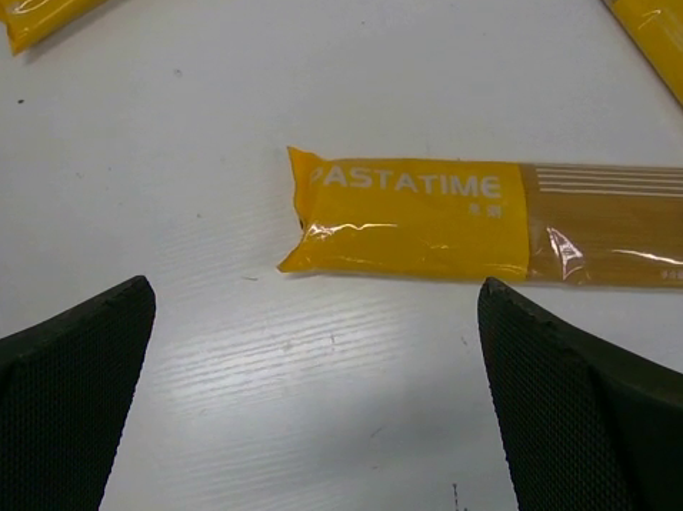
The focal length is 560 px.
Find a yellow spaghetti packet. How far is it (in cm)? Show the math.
Location: (625, 226)
Edge pixels: (528, 280), (535, 164)
Size in the image = sqrt((535 - 528)^2 + (280 - 164)^2) = 116 px
True size ≈ 7.8 cm
Depth = focal length * true size / size in the image = 560 * 7.8 / 116 = 37.7 cm
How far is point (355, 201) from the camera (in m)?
0.350
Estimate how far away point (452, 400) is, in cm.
34.9
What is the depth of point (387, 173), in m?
0.361
